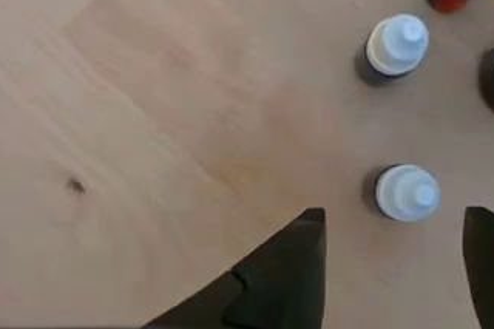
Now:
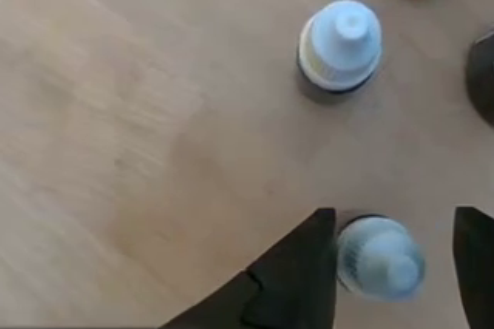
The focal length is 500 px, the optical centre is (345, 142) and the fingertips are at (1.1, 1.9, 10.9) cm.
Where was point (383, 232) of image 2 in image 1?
[412, 171]
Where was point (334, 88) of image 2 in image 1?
[389, 74]
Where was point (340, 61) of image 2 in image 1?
[402, 53]
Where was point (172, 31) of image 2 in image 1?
[267, 23]
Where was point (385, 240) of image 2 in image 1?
[412, 176]
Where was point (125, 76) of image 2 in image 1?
[231, 53]
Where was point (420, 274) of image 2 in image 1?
[436, 199]
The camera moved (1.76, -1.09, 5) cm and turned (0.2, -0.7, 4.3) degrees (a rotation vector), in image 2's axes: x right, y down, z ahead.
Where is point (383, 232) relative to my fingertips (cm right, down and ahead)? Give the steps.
Match in image 1: (412, 171)
Lens distortion: small
Corrected for the turn = (412, 171) rotated by (-0.2, 0.7, -4.3) degrees = (420, 167)
Disparity in y = 167 - 232 = -65 px
Pixels from centre = 167 - 142 = 25 px
Depth = (focal length * move down - pixels from centre * move ahead) / disparity = (500 * (-1.09) - 25 * 5) / (-65) = (-545 - 125) / (-65) = -670 / (-65) = 10.3 cm
Right of the camera = (x - centre x) * depth / focal length = (383 - 345) * 10.3 / 500 = 0.8 cm
Down from the camera = (y - centre y) * depth / focal length = (232 - 142) * 10.3 / 500 = 1.9 cm
Offset = (right, down, depth) - fingertips = (0.8, 1.9, 10.3) - (1.1, 1.9, 10.9) = (-0.3, 0.0, -0.6) cm
If I closed now, would that point be between the fingertips? yes
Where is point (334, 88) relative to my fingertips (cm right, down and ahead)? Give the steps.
Match in image 1: (389, 74)
Lens distortion: small
Corrected for the turn = (389, 74) rotated by (-0.2, 0.7, -4.3) degrees = (390, 72)
Disparity in x = 390 - 334 = 56 px
Pixels from centre = 390 - 345 = 45 px
Depth = (focal length * move right - pixels from centre * move ahead) / disparity = (500 * 1.76 - 45 * 5) / 56 = (880 - 225) / 56 = 655 / 56 = 11.7 cm
Right of the camera = (x - centre x) * depth / focal length = (334 - 345) * 11.7 / 500 = -0.3 cm
Down from the camera = (y - centre y) * depth / focal length = (88 - 142) * 11.7 / 500 = -1.3 cm
Offset = (right, down, depth) - fingertips = (-0.3, -1.3, 11.7) - (1.1, 1.9, 10.9) = (-1.4, -3.2, 0.8) cm
If I closed now, would that point be between the fingertips? no
